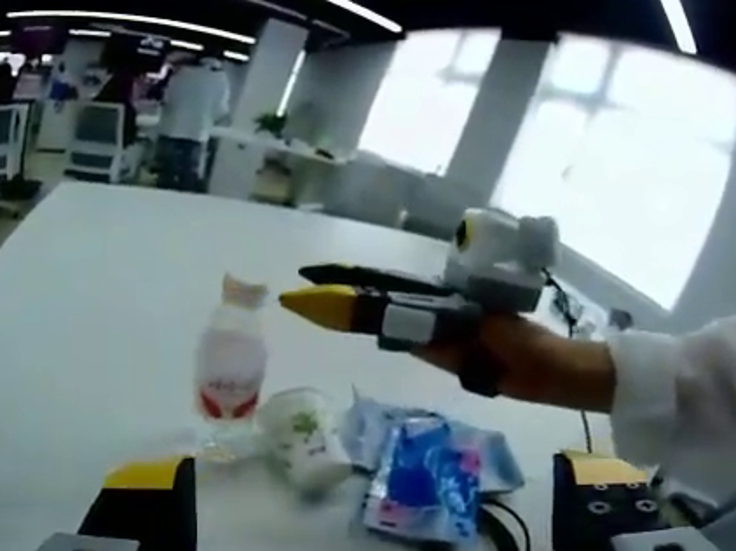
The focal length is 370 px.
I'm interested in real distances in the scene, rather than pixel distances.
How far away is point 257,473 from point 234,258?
1.582 ft

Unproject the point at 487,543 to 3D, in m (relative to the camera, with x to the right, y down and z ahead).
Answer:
(0.120, 0.260, 0.280)

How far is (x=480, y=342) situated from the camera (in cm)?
26.6

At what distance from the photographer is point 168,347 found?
1.294 ft

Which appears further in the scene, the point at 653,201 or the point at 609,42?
the point at 609,42

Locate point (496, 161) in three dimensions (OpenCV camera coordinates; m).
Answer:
(1.135, -1.026, 3.054)

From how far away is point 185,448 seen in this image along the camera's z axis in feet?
0.921

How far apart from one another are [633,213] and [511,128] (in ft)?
4.362

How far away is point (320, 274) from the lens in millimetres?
296

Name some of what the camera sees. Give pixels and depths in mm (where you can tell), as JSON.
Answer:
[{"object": "white counter", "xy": [65, 309], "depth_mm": 364}, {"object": "clear bottle", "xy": [231, 367]}, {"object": "blue packet", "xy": [428, 475], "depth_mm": 306}, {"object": "small white cup", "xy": [302, 435], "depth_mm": 286}]

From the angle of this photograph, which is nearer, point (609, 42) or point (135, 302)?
point (135, 302)

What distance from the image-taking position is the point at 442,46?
3.650 m

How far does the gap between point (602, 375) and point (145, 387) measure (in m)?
0.428

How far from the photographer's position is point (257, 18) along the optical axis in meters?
4.742

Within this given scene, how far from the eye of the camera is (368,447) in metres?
0.354

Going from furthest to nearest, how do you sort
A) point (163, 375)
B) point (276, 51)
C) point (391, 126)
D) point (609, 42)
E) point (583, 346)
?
point (276, 51) > point (391, 126) > point (609, 42) > point (163, 375) > point (583, 346)

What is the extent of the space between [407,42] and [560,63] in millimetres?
2273

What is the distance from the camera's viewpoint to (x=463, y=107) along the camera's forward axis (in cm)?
340.2
